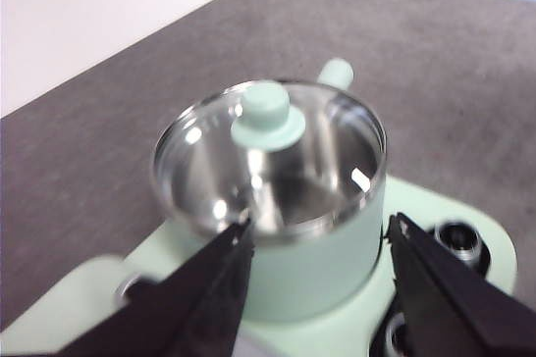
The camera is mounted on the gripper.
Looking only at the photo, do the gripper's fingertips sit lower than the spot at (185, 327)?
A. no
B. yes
A. no

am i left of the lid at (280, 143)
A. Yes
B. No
B. No

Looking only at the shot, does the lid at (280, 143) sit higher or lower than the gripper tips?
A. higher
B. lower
A. higher

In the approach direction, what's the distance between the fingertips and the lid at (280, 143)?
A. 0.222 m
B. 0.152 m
B. 0.152 m

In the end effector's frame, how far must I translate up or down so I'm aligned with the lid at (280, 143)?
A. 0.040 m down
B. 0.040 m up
A. 0.040 m down

